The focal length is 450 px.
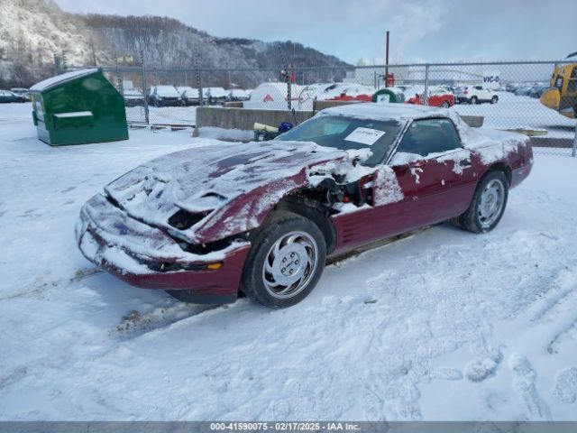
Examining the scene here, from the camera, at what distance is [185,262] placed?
8.63ft

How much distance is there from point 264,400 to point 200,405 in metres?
0.32

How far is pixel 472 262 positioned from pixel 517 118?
1633 centimetres

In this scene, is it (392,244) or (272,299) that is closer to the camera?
(272,299)

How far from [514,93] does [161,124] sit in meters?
35.7

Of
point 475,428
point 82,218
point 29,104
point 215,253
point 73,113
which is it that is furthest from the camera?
point 29,104

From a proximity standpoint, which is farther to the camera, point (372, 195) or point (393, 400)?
point (372, 195)

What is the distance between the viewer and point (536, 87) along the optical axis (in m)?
34.8

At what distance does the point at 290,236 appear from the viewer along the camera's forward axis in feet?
9.98

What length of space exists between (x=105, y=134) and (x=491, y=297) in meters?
9.18

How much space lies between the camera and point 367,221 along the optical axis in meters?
3.50

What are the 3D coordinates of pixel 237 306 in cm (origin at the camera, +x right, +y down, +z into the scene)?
(-37, 65, 323)

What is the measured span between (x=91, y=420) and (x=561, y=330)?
111 inches

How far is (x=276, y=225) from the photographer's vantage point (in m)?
2.94

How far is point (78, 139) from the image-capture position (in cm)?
973

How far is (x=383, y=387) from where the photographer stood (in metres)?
2.37

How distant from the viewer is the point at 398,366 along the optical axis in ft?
8.33

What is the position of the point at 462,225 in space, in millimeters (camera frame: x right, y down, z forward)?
(1806, 89, 4641)

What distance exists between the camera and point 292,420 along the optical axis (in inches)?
84.9

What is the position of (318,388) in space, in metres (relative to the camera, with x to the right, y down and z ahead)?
(0.16, 0.91, 2.37)

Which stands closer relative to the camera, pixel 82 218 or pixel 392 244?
pixel 82 218

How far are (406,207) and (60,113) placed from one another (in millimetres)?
8354

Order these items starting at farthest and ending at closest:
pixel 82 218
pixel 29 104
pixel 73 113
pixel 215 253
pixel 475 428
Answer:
pixel 29 104
pixel 73 113
pixel 82 218
pixel 215 253
pixel 475 428
